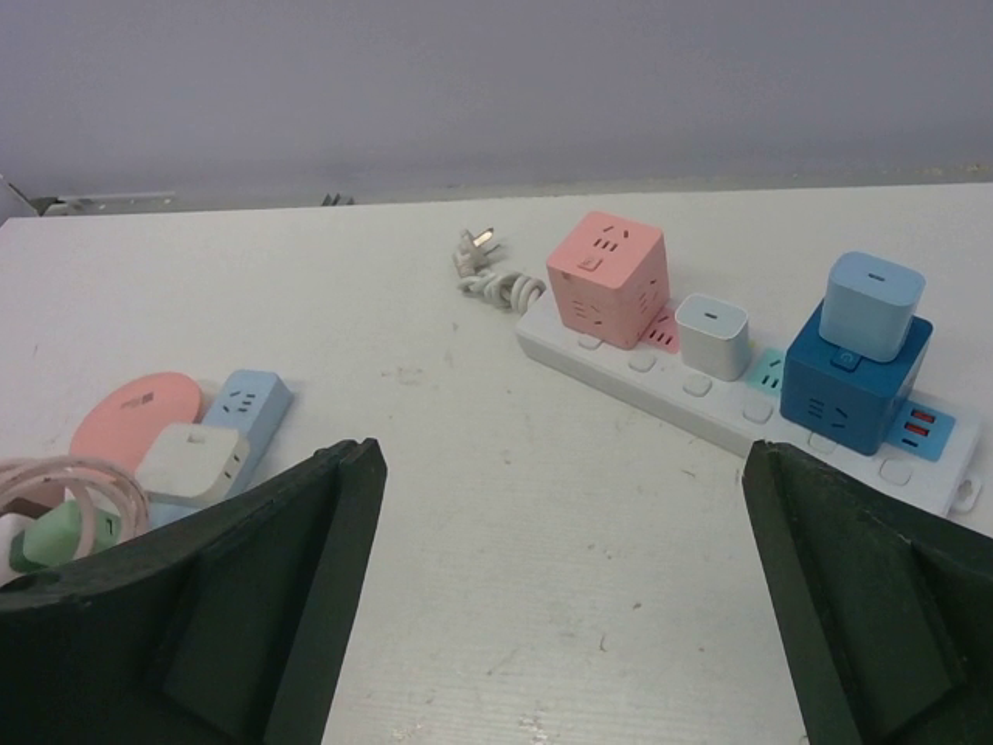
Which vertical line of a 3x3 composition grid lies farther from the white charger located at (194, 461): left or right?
Right

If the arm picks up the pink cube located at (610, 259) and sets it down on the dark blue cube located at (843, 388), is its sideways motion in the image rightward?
Yes

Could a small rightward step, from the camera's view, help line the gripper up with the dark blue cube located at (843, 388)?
Yes

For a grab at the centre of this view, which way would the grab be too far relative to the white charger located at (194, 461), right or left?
Right

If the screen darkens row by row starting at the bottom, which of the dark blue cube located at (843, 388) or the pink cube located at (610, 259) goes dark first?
The dark blue cube

